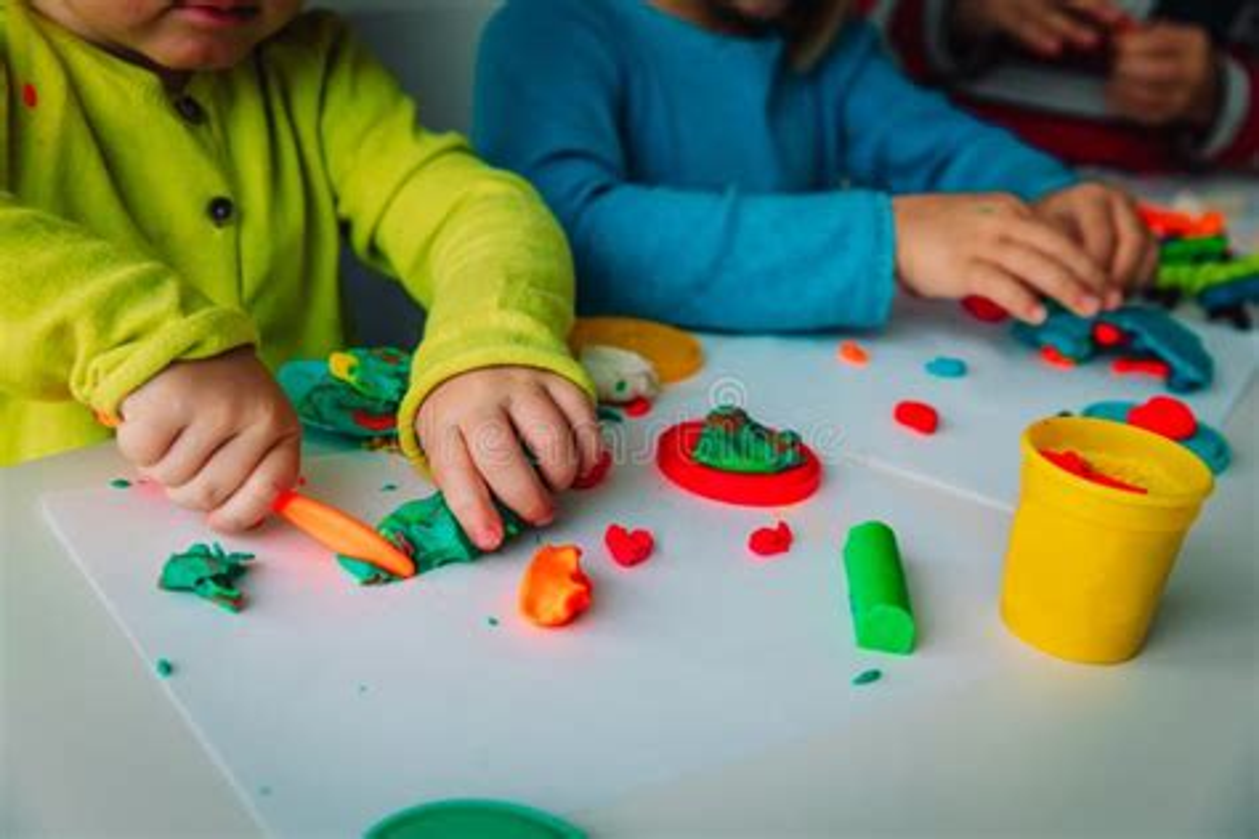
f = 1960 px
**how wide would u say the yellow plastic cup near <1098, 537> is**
5.4 centimetres

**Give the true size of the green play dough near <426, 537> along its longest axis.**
6.4 centimetres

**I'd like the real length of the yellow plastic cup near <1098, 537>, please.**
7.8 centimetres

